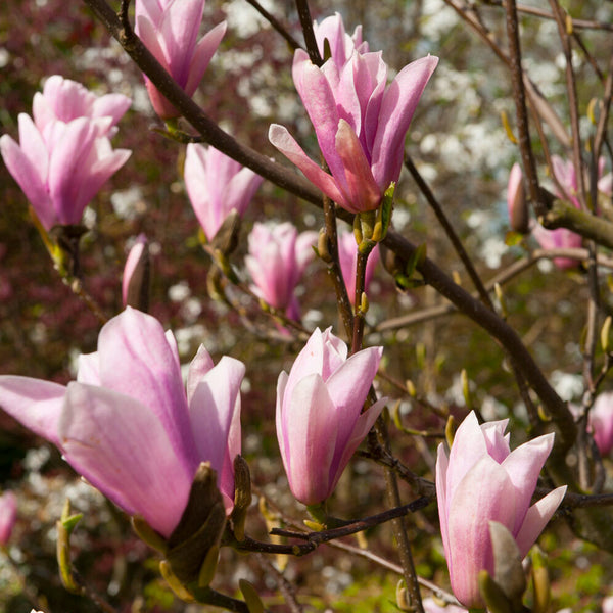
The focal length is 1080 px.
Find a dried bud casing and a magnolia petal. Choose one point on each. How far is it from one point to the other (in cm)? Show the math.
Dried bud casing: pixel (197, 527), depth ≈ 39.7 cm
Magnolia petal: pixel (145, 372), depth ≈ 39.7 cm
Difference across the image ≈ 6.0 cm
Depth difference = 39.7 − 39.7 = 0.0 cm
Straight-line distance = √(difference across the image² + depth difference²) = √(6.0² + 0.0²) = 6.0 cm
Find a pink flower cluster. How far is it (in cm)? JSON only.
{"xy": [352, 118], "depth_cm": 46.8}
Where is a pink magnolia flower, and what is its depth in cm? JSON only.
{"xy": [487, 499], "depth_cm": 40.2}
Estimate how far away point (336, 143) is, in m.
0.457
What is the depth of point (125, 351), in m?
0.396
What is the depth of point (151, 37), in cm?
55.1
